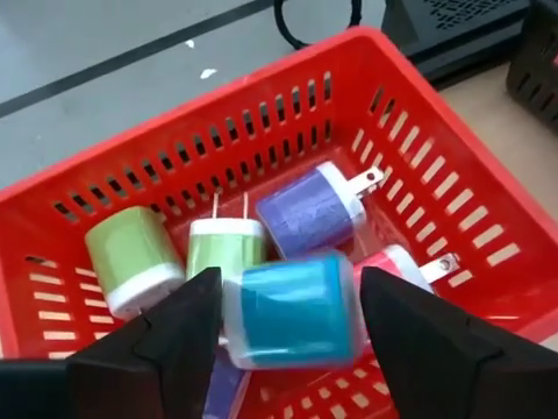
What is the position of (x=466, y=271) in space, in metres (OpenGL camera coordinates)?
(0.074, -0.025, -0.153)

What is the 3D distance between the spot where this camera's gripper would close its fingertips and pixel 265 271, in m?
0.01

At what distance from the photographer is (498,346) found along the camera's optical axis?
0.211ft

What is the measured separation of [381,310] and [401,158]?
3.03 inches

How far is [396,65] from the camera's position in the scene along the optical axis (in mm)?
137

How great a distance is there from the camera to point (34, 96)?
1.02m

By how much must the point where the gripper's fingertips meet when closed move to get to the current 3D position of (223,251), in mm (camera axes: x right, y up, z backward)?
(-21, 6, -16)

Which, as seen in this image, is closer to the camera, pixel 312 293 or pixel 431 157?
pixel 312 293

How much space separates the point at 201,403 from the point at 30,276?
0.08m

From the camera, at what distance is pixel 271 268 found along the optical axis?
117 mm

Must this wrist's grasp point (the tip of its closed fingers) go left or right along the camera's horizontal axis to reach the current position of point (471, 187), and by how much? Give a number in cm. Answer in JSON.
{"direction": "right", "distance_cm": 6.0}

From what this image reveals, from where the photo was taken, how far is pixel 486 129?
0.622ft

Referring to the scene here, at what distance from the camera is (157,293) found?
13.2 cm

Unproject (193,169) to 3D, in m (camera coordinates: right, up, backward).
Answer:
(-0.035, 0.016, -0.152)

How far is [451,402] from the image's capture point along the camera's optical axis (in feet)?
0.22

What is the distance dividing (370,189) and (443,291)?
50mm

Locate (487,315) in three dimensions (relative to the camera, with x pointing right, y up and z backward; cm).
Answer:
(6.6, -3.4, -12.3)

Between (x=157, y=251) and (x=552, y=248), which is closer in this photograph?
(x=552, y=248)

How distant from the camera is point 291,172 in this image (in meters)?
0.18

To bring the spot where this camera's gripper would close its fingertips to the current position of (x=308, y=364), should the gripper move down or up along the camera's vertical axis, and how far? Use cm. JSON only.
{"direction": "down", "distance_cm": 2.4}

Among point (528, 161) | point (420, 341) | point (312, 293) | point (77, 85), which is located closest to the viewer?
point (420, 341)

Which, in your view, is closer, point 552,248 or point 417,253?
point 552,248

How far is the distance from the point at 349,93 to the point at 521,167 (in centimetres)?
8.9

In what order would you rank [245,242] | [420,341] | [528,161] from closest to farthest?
[420,341] < [245,242] < [528,161]

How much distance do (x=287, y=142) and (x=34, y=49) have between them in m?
1.27

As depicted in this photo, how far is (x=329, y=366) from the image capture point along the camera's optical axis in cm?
10.7

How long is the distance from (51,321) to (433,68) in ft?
0.64
